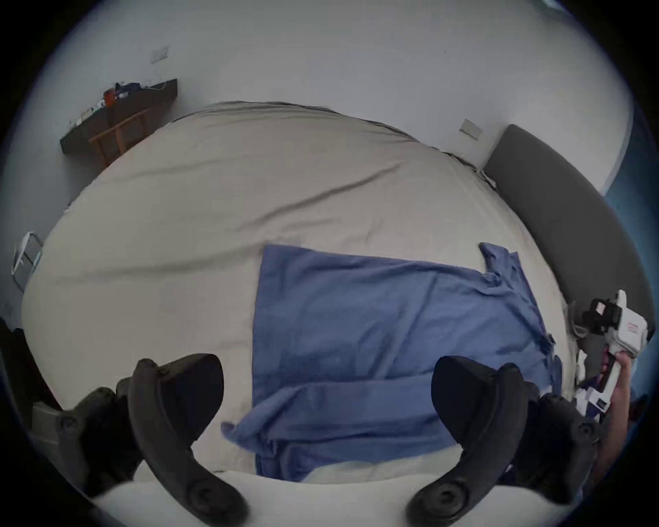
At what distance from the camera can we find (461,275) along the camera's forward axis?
0.322 m

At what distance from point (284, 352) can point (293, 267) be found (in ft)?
0.363

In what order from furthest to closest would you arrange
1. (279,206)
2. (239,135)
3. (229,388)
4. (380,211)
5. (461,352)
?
(239,135), (380,211), (279,206), (461,352), (229,388)

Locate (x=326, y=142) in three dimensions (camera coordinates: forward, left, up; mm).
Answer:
(563, 9, 401)

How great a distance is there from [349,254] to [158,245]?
303 millimetres

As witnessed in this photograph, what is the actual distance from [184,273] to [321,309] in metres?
0.187

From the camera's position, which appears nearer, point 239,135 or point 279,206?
point 279,206

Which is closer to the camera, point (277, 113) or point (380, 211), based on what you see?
point (380, 211)

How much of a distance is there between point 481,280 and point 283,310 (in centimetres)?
38.6

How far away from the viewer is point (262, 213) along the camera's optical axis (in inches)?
11.99

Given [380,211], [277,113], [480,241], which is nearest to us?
[380,211]

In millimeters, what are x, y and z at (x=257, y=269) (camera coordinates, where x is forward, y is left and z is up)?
(242, 94, -7)

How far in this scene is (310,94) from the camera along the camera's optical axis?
846mm

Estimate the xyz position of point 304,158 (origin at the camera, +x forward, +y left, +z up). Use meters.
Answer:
(0.454, 0.064, 0.272)

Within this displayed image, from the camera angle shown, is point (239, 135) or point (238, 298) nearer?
point (238, 298)

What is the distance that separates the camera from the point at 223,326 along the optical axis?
0.190m

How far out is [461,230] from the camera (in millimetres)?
434

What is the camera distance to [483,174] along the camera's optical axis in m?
0.991

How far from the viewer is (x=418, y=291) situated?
0.280 meters

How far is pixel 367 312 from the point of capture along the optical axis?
0.790 feet

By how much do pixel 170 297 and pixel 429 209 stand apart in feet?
1.822

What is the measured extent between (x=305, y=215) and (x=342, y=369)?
24.2cm

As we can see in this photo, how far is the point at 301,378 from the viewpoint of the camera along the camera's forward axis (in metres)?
0.178
